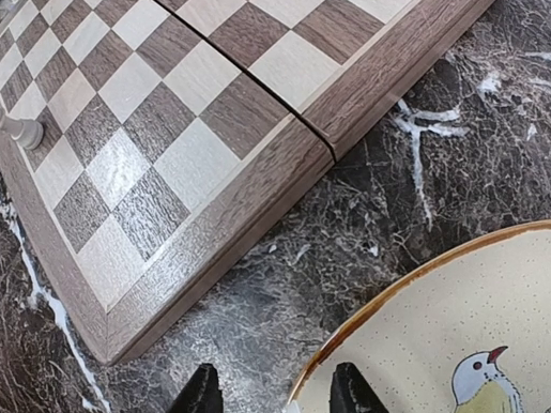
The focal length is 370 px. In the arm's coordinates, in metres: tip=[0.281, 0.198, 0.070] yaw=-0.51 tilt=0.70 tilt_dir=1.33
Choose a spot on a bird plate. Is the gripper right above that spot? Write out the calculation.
Bird plate: at (494, 349)
Where the gripper would land: (306, 342)
Error right in the image ≈ 0.079 m
Error up in the image ≈ -0.005 m
Image right, in the arm's axes = (cos(yaw), sin(yaw)) = (cos(-0.51), sin(-0.51)) = (0.873, -0.488)
Image up, in the arm's axes = (-sin(yaw), cos(yaw)) = (0.488, 0.873)
Move = error right · image right + error up · image up = 0.079 · (0.873, -0.488) + (-0.005) · (0.488, 0.873) = (0.067, -0.043) m
New position = tip + move = (0.281, 0.198) + (0.067, -0.043) = (0.348, 0.155) m
Length of the move = √(0.067² + (-0.043)²) = 0.080 m
Lined up (within 0.02 m)? 0.080 ≥ 0.02, so no
